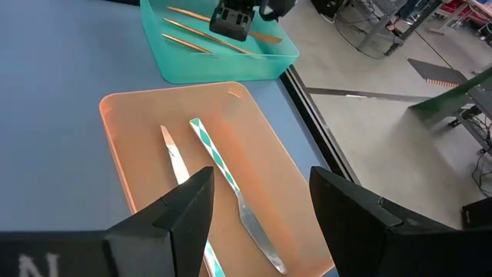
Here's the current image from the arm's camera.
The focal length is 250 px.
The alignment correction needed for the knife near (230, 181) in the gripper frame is 29 millimetres to the left and 109 millimetres down.
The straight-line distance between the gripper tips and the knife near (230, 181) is 218 millimetres.
